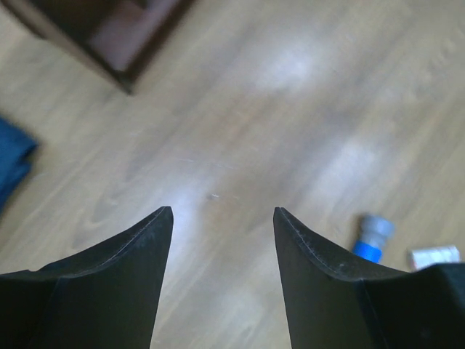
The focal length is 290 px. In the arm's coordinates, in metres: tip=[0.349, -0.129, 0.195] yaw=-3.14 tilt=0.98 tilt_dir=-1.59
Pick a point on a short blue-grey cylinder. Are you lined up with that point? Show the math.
Short blue-grey cylinder: pixel (370, 237)
Spot straight below the gripper: (223, 210)
Offset right in the picture: about 0.162 m
Offset up in the picture: about -0.029 m
Picture right, in the arm's axes = (cos(yaw), sin(yaw)) = (cos(-3.14), sin(-3.14)) = (-1.000, -0.002)
Picture up, in the arm's axes = (-sin(yaw), cos(yaw)) = (0.002, -1.000)
Move = offset right * picture right + offset up * picture up = 0.162 * (-1.000, -0.002) + (-0.029) * (0.002, -1.000) = (-0.162, 0.029) m
Target = tip + move = (0.349, -0.129) + (-0.162, 0.029) = (0.187, -0.100) m
Distance to move = sqrt((-0.162)^2 + 0.029^2) = 0.165 m
Lined up (within 0.02 m)? 0.165 >= 0.02, so no
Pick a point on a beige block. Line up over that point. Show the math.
Beige block: pixel (434, 256)
Spot straight below the gripper: (223, 210)
Offset right in the picture: about 0.246 m
Offset up in the picture: about -0.054 m
Picture right, in the arm's axes = (cos(yaw), sin(yaw)) = (cos(-3.14), sin(-3.14)) = (-1.000, -0.002)
Picture up, in the arm's axes = (-sin(yaw), cos(yaw)) = (0.002, -1.000)
Move = offset right * picture right + offset up * picture up = 0.246 * (-1.000, -0.002) + (-0.054) * (0.002, -1.000) = (-0.246, 0.054) m
Target = tip + move = (0.349, -0.129) + (-0.246, 0.054) = (0.103, -0.075) m
Distance to move = sqrt((-0.246)^2 + 0.054^2) = 0.252 m
Lined up before the move (within 0.02 m)? 0.252 >= 0.02, so no
